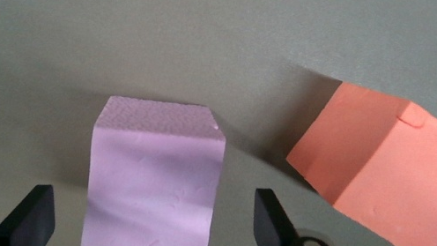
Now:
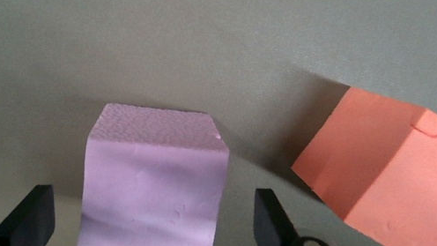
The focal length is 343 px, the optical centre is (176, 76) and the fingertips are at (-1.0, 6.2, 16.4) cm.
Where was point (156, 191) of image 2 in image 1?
[157, 176]
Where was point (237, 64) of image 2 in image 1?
[234, 60]
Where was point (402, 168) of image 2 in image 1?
[387, 157]
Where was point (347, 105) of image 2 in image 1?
[339, 99]
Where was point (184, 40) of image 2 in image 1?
[184, 36]
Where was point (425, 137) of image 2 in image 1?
[410, 128]
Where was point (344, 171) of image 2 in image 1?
[335, 160]
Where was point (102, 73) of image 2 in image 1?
[106, 67]
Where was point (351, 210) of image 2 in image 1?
[340, 196]
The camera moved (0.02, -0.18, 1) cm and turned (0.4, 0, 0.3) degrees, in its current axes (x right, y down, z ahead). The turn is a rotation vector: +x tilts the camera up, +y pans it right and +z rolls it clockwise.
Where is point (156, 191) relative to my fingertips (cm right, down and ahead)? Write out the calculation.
In image 1: (157, 176)
Lens distortion: small
Corrected for the turn = (157, 176) rotated by (-0.4, 0, -0.3) degrees = (157, 179)
Disparity in y = 179 − 191 = -12 px
Pixels from centre = 179 − 76 = 103 px
Depth = (focal length × move down − pixels from centre × move ahead) / disparity = (343 × (-0.18) − 103 × 1) / (-12) = (-61.74 − 103) / (-12) = -164.74 / (-12) = 13.7 cm
Right of the camera = (x − centre x) × depth / focal length = (156 − 176) × 13.7 / 343 = -0.8 cm
Down from the camera = (y − centre y) × depth / focal length = (191 − 76) × 13.7 / 343 = 4.6 cm
From the fingertips = (right, down, depth) − fingertips = (-0.8, 4.6, 13.7) − (-1.0, 6.2, 16.4) = (0.2, -1.6, -2.7) cm
Between the fingers? maybe
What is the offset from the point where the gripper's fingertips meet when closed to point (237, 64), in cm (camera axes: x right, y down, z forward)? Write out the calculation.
In image 1: (234, 60)
Lens distortion: small
Corrected for the turn = (234, 60) rotated by (-0.4, 0, -0.3) degrees = (234, 62)
Disparity in x = 234 − 237 = -3 px, too small to triangulate
Estimated depth ≈ 19.7 cm
Right of the camera = (x − centre x) × depth / focal length = (237 − 176) × 19.7 / 343 = 3.5 cm
Down from the camera = (y − centre y) × depth / focal length = (64 − 76) × 19.7 / 343 = -0.7 cm
From the fingertips = (right, down, depth) − fingertips = (3.5, -0.7, 19.7) − (-1.0, 6.2, 16.4) = (4.5, -6.9, 3.3) cm
Between the fingers? no
